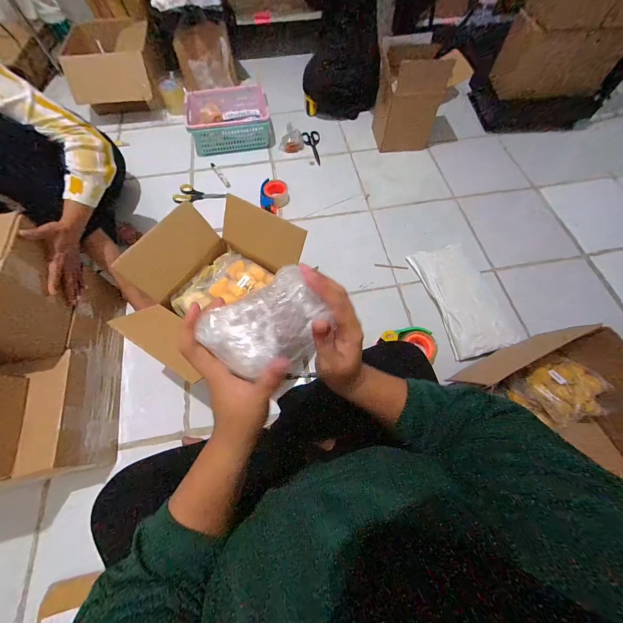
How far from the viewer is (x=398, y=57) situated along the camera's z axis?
0.912 metres

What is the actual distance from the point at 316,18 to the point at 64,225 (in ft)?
4.140

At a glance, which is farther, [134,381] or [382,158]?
[382,158]

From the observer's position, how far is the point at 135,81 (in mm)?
1049

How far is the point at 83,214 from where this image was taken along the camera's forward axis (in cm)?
61.2

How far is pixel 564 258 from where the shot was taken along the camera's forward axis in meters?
0.922

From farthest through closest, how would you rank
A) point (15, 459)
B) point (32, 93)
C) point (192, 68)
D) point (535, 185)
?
1. point (192, 68)
2. point (535, 185)
3. point (32, 93)
4. point (15, 459)

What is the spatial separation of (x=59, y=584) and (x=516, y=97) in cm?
202.6

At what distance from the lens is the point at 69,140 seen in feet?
1.946

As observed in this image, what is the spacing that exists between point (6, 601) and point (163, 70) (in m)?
1.722

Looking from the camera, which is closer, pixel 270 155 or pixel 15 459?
pixel 15 459

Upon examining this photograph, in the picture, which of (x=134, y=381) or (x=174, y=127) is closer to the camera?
(x=134, y=381)

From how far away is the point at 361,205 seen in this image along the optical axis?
1.089 meters

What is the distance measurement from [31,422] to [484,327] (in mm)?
1026

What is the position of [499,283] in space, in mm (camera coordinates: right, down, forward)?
(549, -83, 791)

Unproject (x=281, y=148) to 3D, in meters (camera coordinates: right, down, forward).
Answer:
(-0.122, -0.654, 1.088)

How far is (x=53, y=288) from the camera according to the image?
54.7 cm

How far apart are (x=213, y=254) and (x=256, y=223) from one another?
145 mm

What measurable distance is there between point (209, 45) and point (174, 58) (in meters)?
0.148

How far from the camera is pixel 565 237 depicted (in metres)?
0.875

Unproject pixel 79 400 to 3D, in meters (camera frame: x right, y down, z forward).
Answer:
(-0.481, 0.185, 0.561)

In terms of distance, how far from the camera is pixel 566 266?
928mm

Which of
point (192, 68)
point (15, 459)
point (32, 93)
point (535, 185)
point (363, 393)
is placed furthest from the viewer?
point (192, 68)
